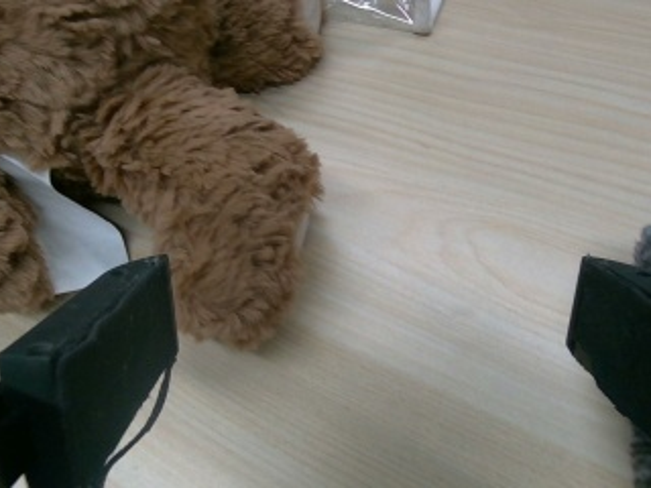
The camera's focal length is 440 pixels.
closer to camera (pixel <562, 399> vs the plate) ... Not in the image
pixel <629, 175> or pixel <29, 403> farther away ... pixel <629, 175>
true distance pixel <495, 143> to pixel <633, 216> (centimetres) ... 7.0
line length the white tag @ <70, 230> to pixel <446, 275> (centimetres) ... 16.4
